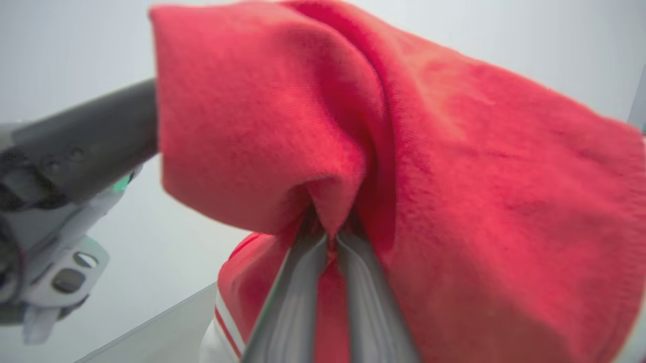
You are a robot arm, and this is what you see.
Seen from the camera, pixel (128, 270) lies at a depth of 0.635 meters.
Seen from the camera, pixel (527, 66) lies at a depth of 0.596 meters.
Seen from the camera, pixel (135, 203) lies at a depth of 0.613 meters.
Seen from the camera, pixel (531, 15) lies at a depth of 0.570 meters.
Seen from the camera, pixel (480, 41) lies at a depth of 0.640 meters.
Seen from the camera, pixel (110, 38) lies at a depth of 0.514 meters.
